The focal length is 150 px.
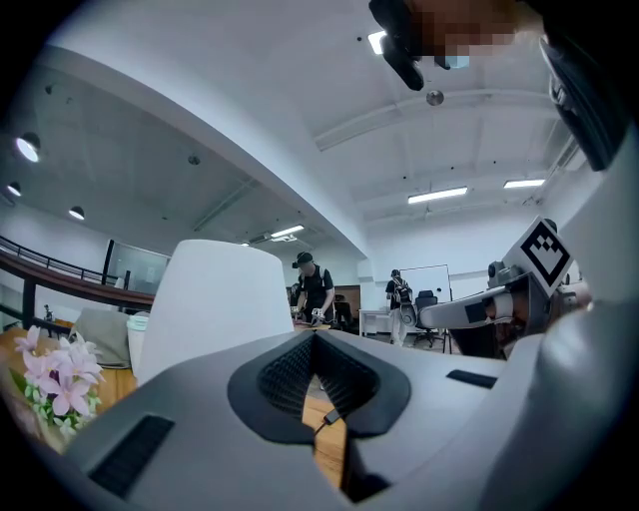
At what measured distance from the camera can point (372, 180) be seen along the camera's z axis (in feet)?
9.367

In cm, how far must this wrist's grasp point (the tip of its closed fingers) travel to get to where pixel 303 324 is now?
162.8

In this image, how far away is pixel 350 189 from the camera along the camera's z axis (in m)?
3.166

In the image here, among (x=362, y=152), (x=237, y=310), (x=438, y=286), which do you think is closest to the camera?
(x=237, y=310)

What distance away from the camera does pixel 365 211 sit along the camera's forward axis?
366.7 cm

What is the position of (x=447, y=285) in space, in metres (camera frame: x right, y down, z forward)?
(3.013, 0.705, 2.784)

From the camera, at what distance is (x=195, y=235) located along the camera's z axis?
431.6 cm

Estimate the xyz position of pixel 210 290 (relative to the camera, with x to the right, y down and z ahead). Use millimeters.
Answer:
(-96, 32, 117)

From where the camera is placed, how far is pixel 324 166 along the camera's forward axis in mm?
2226

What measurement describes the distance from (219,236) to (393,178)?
5700 mm

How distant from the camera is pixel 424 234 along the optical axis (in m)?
3.292

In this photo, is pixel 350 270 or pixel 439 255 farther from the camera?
pixel 350 270

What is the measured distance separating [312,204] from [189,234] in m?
4.840

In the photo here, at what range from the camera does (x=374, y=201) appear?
3.218 meters

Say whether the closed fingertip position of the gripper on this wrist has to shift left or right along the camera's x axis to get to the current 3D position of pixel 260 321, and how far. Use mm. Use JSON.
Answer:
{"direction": "left", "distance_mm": 62}

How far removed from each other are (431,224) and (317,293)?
3470mm

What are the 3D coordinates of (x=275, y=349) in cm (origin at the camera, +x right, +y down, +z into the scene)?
(-2.4, 5.4, 7.6)

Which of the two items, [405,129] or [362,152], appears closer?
[405,129]

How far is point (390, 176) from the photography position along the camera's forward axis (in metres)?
2.709

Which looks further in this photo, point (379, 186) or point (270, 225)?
point (270, 225)

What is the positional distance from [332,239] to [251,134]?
376.7 cm

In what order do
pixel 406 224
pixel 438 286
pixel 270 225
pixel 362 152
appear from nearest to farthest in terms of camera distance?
pixel 362 152 → pixel 438 286 → pixel 406 224 → pixel 270 225

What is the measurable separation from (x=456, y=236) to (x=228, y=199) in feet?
18.335

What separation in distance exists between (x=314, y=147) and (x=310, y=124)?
1.207 ft

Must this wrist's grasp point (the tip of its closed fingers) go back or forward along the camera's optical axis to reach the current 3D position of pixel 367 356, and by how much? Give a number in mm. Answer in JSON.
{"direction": "back", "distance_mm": 43}

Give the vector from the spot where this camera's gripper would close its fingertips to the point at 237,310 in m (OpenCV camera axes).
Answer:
(-0.080, -0.003, 0.013)

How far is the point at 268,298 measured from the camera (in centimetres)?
14.2
